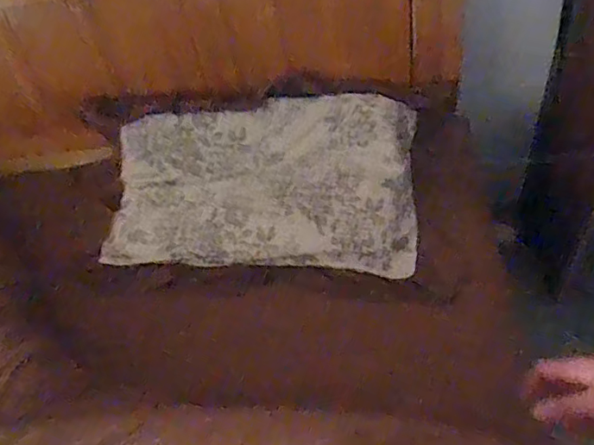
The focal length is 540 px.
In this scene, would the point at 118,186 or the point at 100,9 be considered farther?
the point at 118,186

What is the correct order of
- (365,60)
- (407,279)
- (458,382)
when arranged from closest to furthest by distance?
(458,382) → (407,279) → (365,60)

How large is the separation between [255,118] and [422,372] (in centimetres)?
59.9

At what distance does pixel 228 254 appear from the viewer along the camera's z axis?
1.062m

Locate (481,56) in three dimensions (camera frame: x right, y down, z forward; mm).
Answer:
(371, -335, 1090)

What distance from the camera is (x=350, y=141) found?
1.103 metres

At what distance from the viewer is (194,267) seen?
108.1 cm

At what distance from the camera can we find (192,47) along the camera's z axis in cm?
109.5

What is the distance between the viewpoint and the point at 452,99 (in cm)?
116.5

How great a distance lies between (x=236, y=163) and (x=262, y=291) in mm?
278

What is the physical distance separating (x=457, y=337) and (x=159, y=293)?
578 mm

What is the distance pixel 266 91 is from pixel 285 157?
0.480 ft

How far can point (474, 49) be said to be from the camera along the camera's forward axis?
1.079 metres

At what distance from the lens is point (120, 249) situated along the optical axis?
1.127 meters

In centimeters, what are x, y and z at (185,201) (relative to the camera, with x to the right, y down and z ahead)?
(-23.2, -4.4, 112.3)

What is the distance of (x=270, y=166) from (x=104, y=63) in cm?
41.6

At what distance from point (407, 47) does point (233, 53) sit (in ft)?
1.148

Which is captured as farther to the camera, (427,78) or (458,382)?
(427,78)

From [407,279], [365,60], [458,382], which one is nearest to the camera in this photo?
[458,382]

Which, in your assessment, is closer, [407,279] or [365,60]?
[407,279]

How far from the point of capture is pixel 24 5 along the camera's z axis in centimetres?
105.4

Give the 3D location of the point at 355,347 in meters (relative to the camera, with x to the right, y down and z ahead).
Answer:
(0.107, 0.229, 0.993)

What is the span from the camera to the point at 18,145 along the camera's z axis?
1251 millimetres
